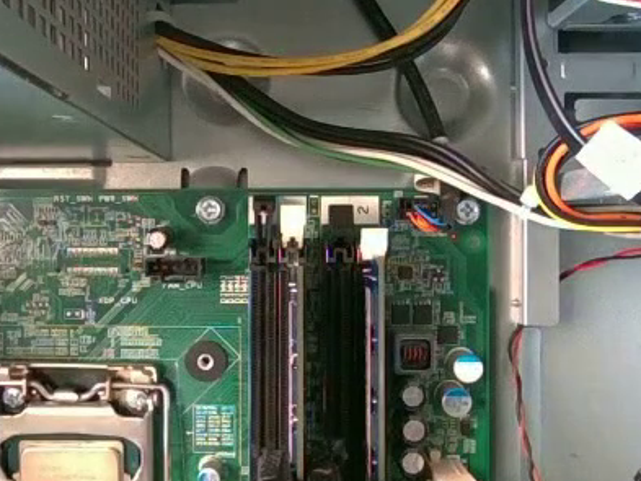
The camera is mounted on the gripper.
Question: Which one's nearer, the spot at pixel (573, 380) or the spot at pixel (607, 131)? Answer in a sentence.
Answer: Of the spot at pixel (573, 380) and the spot at pixel (607, 131), the shallower in depth is the spot at pixel (607, 131).

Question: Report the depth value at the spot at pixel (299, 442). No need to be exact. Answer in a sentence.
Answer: The distance from the camera to the spot at pixel (299, 442) is 15 centimetres.

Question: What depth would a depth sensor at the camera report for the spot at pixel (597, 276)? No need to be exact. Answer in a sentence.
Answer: The range from the camera to the spot at pixel (597, 276) is 20 centimetres.

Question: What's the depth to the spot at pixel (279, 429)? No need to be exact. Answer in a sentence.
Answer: The range from the camera to the spot at pixel (279, 429) is 16 centimetres.

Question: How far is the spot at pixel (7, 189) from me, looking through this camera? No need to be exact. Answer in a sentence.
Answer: From where the picture was taken, the spot at pixel (7, 189) is about 18 centimetres away.

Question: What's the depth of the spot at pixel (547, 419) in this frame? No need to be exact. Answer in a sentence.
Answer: The spot at pixel (547, 419) has a depth from the camera of 20 centimetres.

